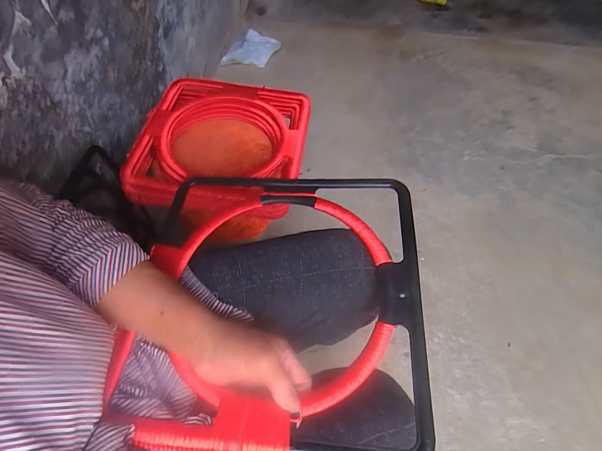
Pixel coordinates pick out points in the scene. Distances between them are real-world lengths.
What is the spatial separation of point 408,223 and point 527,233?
75.9 cm

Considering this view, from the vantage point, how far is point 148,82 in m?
0.846

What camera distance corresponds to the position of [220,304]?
0.354 metres

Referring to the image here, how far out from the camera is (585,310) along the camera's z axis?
0.830 m

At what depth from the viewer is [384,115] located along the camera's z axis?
1.218 metres

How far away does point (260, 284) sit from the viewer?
0.362 meters

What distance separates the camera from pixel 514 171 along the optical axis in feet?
3.590

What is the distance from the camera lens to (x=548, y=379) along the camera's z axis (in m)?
0.738

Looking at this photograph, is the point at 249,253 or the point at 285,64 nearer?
the point at 249,253

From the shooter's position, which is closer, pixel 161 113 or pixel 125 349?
pixel 125 349

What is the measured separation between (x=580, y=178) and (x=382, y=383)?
1122mm

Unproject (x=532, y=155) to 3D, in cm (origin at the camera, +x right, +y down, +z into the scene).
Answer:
(81.7, -24.7, 114.8)

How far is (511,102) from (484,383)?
1.119m

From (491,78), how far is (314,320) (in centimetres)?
149.8

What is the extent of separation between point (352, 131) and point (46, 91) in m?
0.947

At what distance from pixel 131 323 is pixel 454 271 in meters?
0.809

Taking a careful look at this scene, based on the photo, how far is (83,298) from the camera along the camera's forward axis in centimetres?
30.4

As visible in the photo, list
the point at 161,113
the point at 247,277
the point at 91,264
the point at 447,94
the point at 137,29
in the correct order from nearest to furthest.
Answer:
the point at 91,264
the point at 247,277
the point at 161,113
the point at 137,29
the point at 447,94

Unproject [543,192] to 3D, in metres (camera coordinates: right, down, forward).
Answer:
(0.781, -0.107, 1.047)

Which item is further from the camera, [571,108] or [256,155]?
[571,108]

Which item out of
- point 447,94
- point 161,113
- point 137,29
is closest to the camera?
point 161,113

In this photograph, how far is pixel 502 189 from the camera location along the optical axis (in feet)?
3.406

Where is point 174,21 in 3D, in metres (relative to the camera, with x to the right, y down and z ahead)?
(-0.382, -0.617, 0.961)
